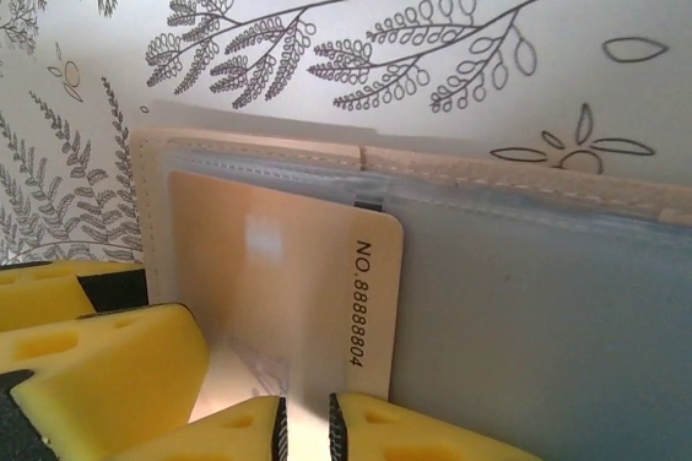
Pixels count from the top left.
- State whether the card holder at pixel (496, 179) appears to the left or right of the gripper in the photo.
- Right.
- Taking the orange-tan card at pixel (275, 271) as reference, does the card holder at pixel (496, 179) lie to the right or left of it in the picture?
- Right.
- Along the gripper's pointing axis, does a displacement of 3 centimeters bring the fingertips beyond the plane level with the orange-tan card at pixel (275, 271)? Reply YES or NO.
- YES.
